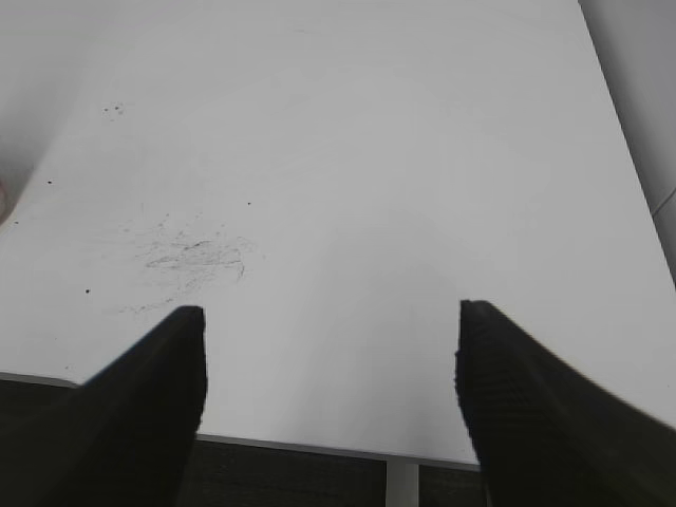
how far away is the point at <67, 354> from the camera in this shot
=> around 35.7 centimeters
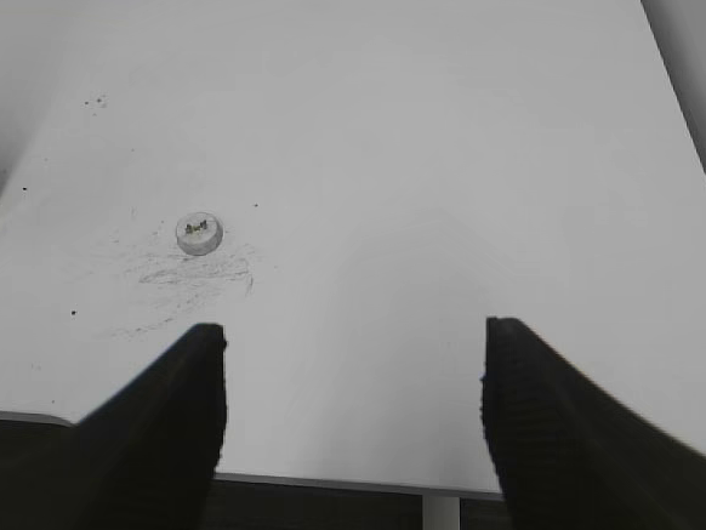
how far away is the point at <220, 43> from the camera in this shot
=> around 54.1 centimeters
